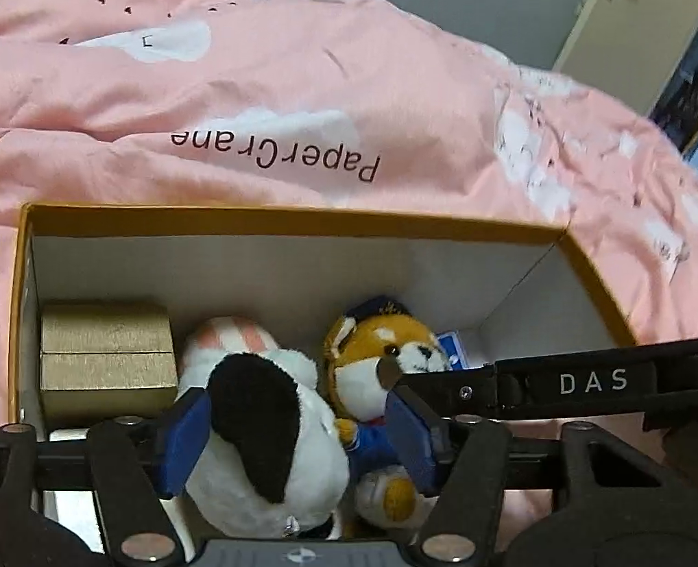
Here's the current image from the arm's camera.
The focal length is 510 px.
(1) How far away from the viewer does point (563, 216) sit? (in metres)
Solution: Roughly 0.567 m.
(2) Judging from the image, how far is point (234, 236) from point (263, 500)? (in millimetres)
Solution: Just about 107 mm.
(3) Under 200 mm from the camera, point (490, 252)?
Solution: no
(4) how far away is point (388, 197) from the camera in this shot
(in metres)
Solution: About 0.442 m.
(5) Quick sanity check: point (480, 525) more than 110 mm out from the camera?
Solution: no
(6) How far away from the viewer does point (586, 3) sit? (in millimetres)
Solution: Close to 1727 mm.
